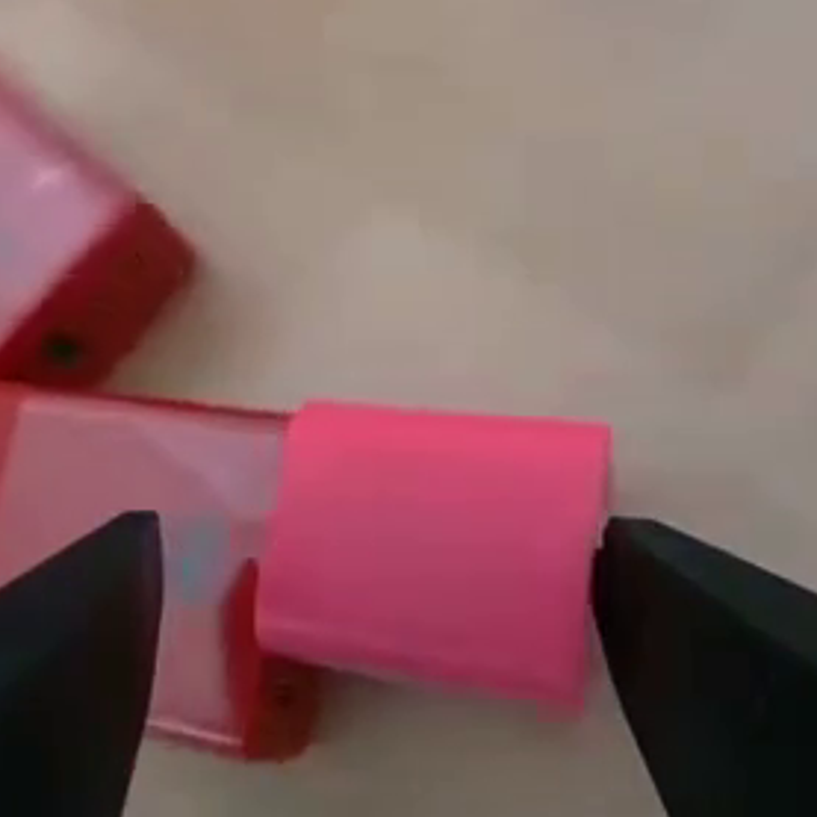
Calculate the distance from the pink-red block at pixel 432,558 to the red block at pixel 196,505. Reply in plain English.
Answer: As the crow flies, the pink-red block at pixel 432,558 to the red block at pixel 196,505 is 33 millimetres.
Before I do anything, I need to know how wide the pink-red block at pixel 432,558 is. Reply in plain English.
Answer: In reality, the pink-red block at pixel 432,558 is 36 millimetres wide.
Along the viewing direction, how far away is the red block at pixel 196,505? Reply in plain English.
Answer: Looking through the camera, the red block at pixel 196,505 is about 122 millimetres away.
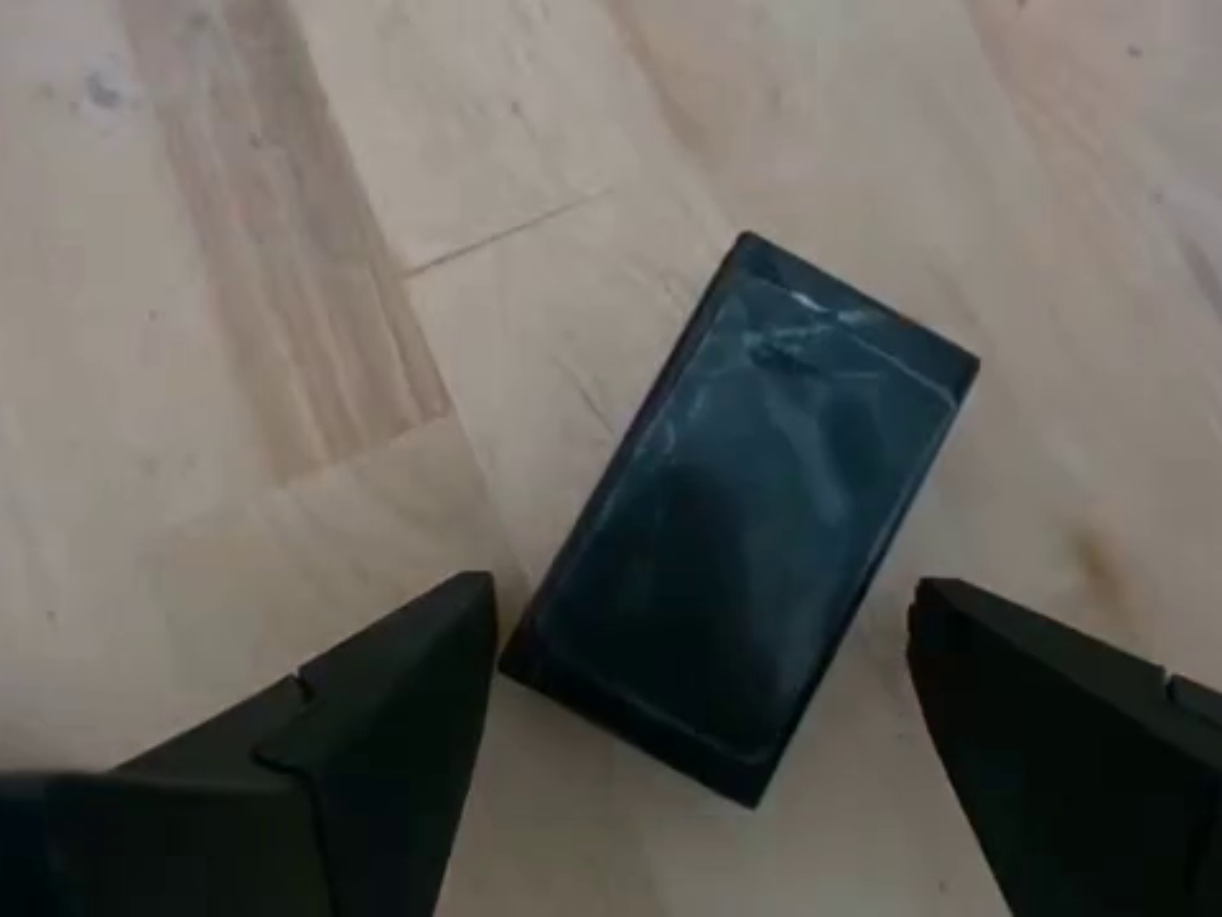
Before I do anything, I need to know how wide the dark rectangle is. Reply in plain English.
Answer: In reality, the dark rectangle is 33 millimetres wide.
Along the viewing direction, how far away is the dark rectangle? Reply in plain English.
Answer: Looking through the camera, the dark rectangle is about 95 millimetres away.
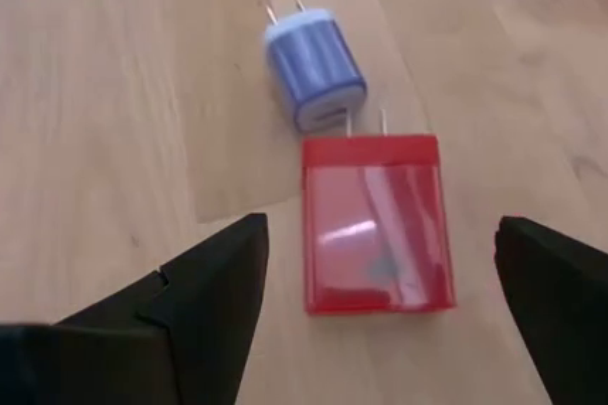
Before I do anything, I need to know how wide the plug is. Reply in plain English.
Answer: In reality, the plug is 29 millimetres wide.
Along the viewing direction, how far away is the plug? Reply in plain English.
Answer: Looking through the camera, the plug is about 156 millimetres away.
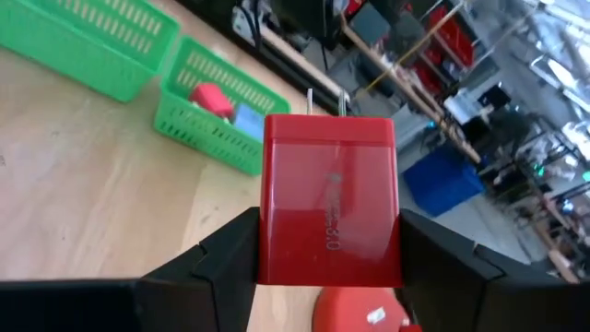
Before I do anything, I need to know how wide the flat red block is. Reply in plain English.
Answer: In reality, the flat red block is 44 millimetres wide.
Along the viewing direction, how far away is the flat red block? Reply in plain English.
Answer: Looking through the camera, the flat red block is about 93 millimetres away.
